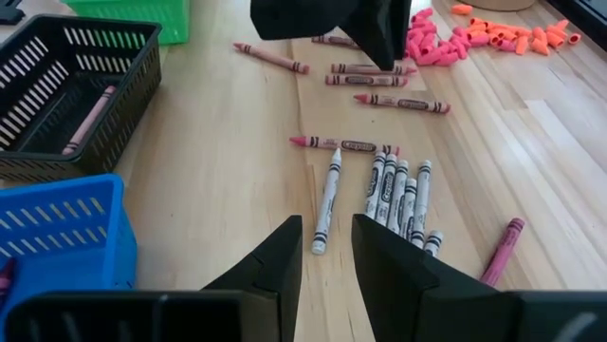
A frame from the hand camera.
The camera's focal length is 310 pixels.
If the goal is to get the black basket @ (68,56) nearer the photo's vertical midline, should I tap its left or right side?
left

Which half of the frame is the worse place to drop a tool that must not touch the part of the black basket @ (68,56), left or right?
left

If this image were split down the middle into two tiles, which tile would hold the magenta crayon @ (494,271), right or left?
right

